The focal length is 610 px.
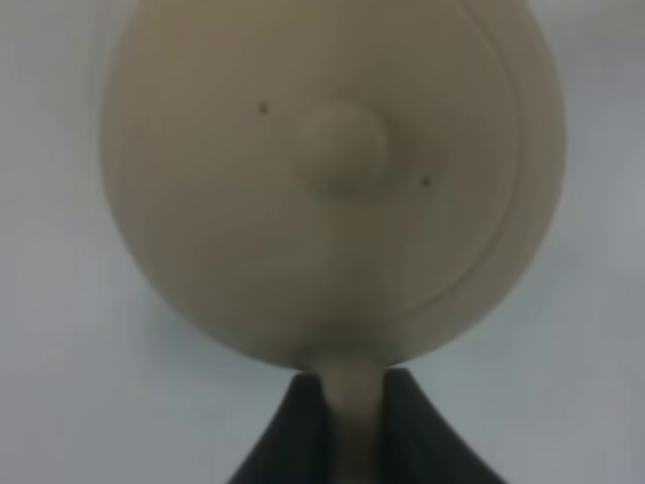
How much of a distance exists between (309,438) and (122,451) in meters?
0.134

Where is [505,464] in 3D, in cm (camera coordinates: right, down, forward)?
(6.6, 7.8, 22.0)

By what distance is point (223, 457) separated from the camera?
206 millimetres

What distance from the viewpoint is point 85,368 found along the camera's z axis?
0.644ft

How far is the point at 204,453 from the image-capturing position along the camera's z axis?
0.205 meters

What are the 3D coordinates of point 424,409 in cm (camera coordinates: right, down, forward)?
(1.7, 2.7, 9.9)

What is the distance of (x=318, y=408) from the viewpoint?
0.100 meters

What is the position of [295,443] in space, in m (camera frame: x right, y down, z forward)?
(-0.004, 0.029, 0.089)

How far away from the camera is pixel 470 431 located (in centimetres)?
21.5

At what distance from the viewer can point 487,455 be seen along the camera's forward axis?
21.7 centimetres

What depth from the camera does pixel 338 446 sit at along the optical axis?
10.3 centimetres

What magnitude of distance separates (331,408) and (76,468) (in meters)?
0.136

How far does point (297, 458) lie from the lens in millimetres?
85

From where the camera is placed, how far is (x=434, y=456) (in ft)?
0.278
